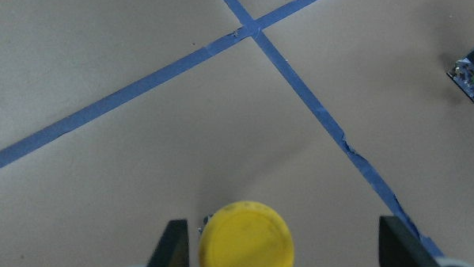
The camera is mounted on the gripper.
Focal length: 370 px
Lining the jaws up with the yellow cap requires a translation of 0.015 metres to the left and 0.003 metres down.
